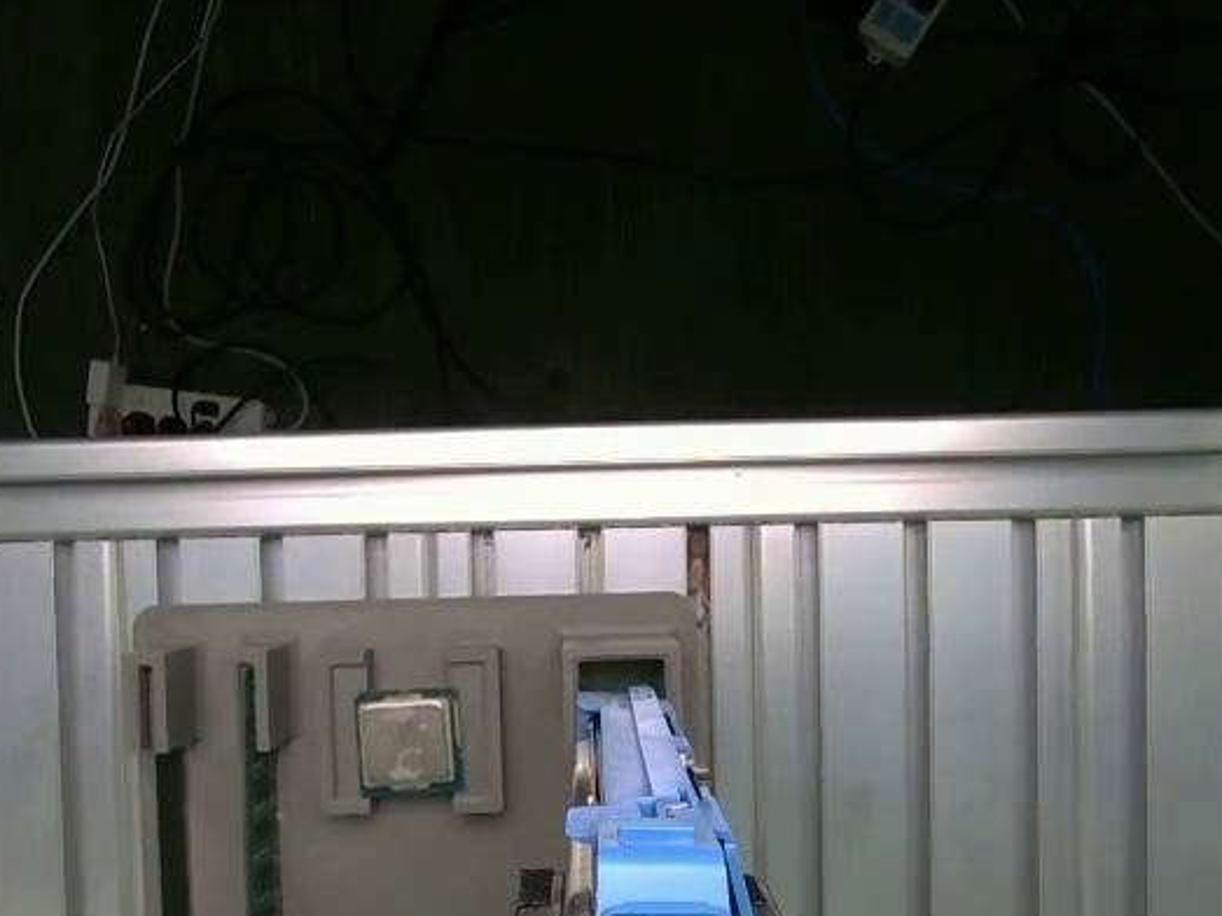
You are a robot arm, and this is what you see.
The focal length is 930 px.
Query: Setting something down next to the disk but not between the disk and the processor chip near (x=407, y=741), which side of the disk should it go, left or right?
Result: Right
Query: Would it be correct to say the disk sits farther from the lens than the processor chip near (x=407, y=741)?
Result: No
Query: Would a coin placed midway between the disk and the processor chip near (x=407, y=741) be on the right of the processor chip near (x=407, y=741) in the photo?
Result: Yes
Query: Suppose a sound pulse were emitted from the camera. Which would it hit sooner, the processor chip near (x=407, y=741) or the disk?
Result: The disk
